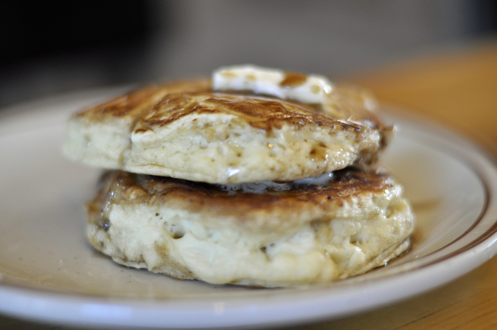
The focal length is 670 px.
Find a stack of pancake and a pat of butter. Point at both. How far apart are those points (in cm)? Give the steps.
Stack of pancake: pixel (243, 180), depth ≈ 17.5 cm
Pat of butter: pixel (273, 83), depth ≈ 21.2 cm
Gap across the image ≈ 3.1 cm
Depth gap = 21.2 - 17.5 = 3.7 cm
Straight-line distance = sqrt(gap across the image^2 + depth gap^2) = sqrt(3.1^2 + 3.7^2) = 4.8 cm
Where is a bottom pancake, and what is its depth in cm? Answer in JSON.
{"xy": [251, 226], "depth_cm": 17.5}
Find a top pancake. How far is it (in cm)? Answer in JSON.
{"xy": [226, 135], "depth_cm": 18.0}
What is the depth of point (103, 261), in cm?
19.5
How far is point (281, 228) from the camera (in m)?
0.176
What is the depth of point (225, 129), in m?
0.180
